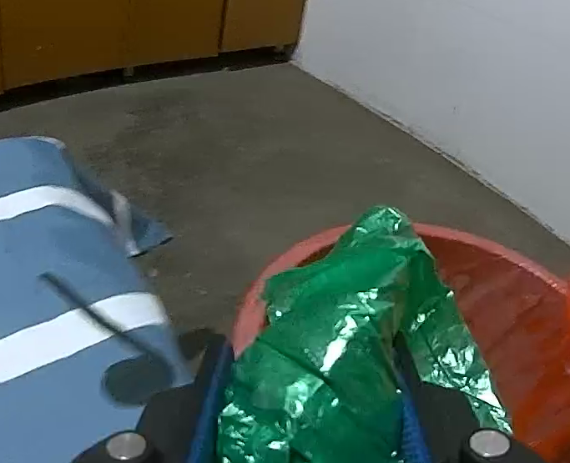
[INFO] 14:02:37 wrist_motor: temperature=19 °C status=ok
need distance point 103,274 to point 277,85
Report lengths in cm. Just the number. 165.1
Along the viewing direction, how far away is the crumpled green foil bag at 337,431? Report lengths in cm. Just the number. 9.6
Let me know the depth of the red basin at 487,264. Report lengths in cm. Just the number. 39.0
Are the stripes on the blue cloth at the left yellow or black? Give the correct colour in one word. White
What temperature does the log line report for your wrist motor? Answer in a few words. 19 °C
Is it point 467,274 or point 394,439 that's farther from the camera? point 467,274
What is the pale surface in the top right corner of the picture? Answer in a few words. A white wall
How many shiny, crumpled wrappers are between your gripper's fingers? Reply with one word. One
